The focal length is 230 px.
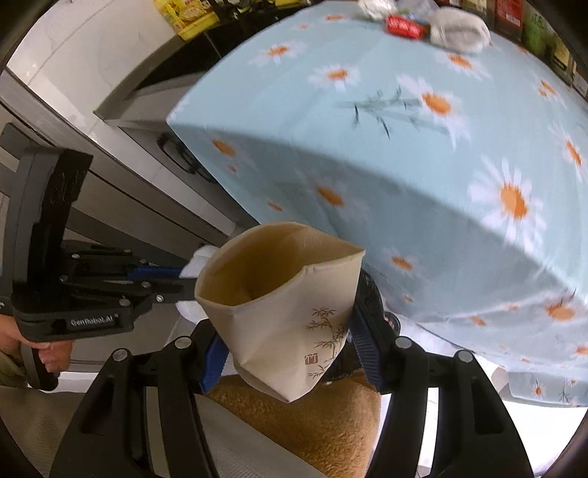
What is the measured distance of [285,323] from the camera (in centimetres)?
8.2

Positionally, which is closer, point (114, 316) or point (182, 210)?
point (114, 316)

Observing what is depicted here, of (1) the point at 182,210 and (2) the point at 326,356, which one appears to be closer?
(2) the point at 326,356

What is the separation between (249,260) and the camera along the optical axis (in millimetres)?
107

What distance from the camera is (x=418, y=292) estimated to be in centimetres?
24.6

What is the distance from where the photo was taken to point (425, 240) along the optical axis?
0.419 ft

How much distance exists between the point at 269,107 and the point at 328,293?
5.15 inches

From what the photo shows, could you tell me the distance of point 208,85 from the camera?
0.187m

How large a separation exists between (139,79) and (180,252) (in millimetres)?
740

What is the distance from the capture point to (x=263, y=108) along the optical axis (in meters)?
0.141

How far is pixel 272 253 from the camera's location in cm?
11.3

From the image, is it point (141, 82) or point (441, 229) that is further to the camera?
point (141, 82)

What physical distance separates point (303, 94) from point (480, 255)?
0.154 metres

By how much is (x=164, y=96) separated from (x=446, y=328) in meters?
0.592

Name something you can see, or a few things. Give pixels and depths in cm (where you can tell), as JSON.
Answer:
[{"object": "crushed beige paper cup", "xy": [283, 305], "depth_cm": 7.9}, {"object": "white glove", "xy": [194, 263], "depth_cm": 17.5}, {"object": "red packet", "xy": [404, 26]}]

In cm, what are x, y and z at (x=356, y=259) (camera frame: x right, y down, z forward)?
(2.7, 0.6, 9.2)

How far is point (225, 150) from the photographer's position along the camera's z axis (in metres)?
0.189

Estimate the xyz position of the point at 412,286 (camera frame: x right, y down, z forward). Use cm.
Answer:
(14.4, 5.0, 23.7)
